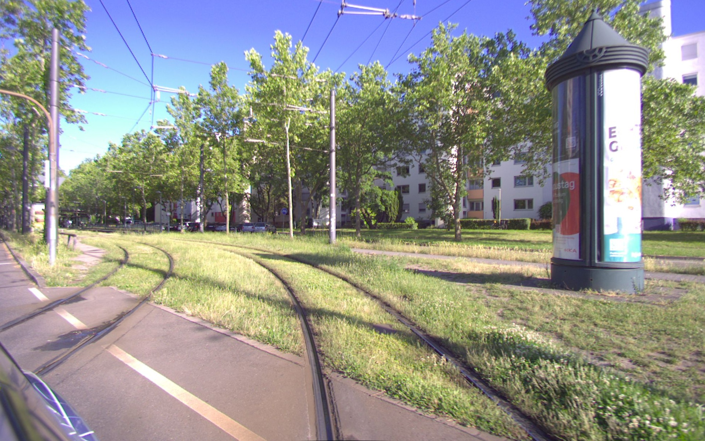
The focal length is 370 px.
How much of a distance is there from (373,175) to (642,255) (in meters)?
45.2

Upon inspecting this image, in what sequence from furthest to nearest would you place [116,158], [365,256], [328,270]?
[116,158] → [365,256] → [328,270]

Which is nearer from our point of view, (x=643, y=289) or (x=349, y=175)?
(x=643, y=289)

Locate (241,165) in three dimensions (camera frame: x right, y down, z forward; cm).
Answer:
(-1735, -856, 5999)

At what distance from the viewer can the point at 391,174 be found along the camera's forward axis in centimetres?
5167

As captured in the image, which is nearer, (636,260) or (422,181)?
(636,260)

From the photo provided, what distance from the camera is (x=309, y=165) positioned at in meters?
35.5

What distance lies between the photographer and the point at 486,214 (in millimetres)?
46743

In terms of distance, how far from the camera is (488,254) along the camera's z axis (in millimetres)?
12923

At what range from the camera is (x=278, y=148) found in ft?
122

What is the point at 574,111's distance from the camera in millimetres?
6917

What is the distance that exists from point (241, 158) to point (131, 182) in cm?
1855

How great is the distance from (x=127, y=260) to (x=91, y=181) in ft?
207

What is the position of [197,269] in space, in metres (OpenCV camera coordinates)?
(-3.90, 1.28, 9.55)

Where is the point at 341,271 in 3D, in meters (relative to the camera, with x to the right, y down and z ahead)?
(-0.14, 1.32, 9.64)

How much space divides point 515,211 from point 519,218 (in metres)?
5.41

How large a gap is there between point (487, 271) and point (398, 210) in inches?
1663

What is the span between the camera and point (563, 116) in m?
7.15

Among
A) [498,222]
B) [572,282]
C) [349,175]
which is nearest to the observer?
[572,282]

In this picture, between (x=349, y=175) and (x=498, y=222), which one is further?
(x=498, y=222)

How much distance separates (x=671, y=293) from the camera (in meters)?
6.02

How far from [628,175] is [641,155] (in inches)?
16.3

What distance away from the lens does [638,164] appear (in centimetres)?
660
